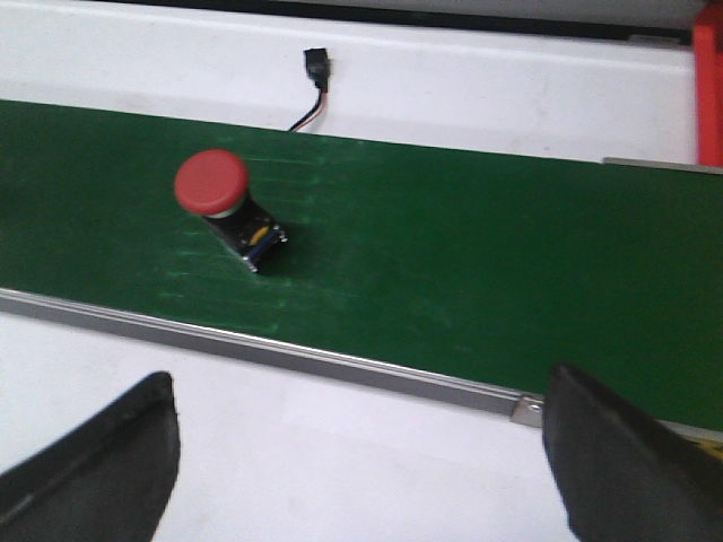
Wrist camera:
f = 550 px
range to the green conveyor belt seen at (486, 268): 32.3 cm
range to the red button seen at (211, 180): 26.7 cm
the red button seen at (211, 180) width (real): 3.4 cm
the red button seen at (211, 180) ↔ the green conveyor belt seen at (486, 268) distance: 16.1 cm
